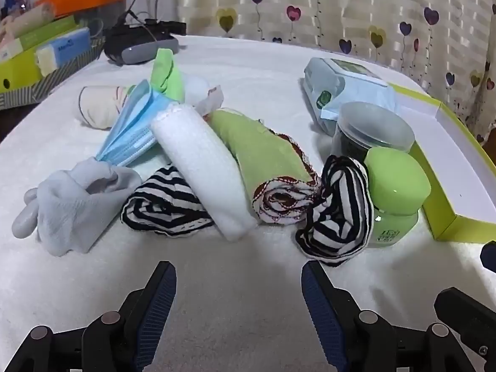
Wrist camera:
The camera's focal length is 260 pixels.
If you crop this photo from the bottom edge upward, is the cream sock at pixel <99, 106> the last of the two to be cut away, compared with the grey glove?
yes
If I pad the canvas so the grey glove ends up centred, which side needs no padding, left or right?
right
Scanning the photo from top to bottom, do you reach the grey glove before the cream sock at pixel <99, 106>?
no
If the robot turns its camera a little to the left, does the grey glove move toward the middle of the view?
yes
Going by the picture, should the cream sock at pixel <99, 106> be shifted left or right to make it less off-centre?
right
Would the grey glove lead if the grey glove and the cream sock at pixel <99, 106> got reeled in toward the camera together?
yes
